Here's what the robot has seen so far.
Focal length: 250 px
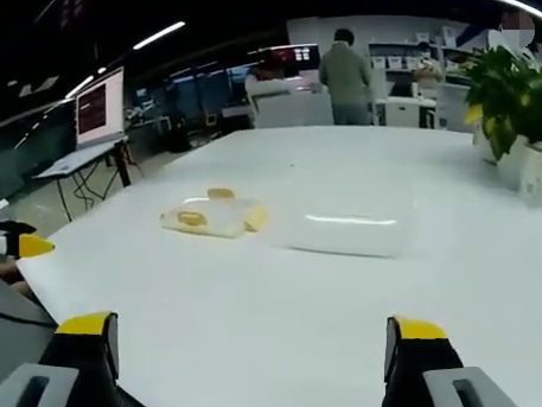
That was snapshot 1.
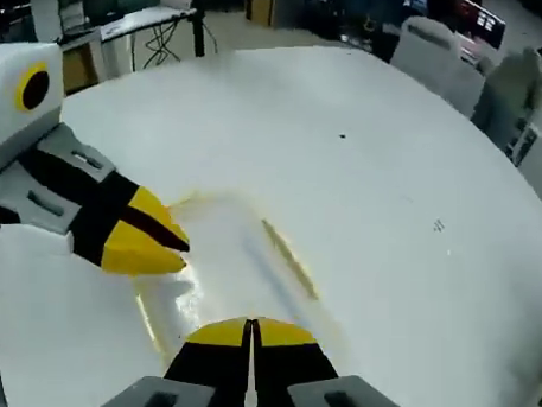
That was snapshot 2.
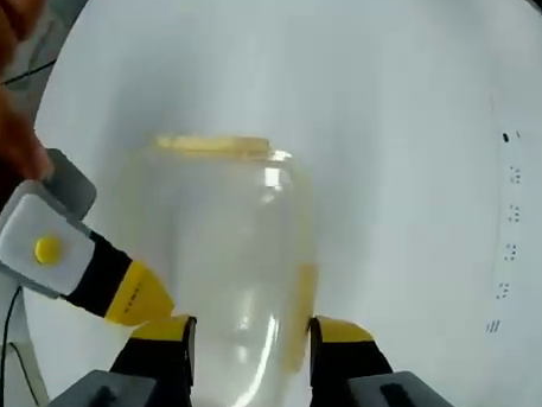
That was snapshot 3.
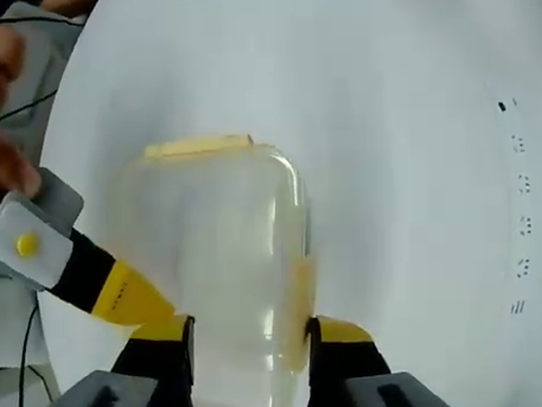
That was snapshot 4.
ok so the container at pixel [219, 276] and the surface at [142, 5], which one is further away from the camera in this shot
The surface at [142, 5] is further away.
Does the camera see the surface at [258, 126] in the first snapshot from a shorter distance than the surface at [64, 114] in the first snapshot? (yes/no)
Yes
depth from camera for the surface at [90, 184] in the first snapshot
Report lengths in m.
3.72 m or so.
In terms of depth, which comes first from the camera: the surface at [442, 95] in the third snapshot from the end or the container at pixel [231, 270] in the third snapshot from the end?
The container at pixel [231, 270] in the third snapshot from the end.
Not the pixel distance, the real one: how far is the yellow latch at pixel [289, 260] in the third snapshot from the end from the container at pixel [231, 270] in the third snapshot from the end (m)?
About 0.06 m, straight-line.
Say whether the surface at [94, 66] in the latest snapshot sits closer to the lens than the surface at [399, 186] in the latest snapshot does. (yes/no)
No
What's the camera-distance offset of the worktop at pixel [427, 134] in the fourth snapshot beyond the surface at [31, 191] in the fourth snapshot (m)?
0.11 m.
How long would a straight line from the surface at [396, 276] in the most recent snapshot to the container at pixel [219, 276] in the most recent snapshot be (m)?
Approximately 0.14 m.
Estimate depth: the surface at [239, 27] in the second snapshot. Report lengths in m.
Looks like 3.78 m.
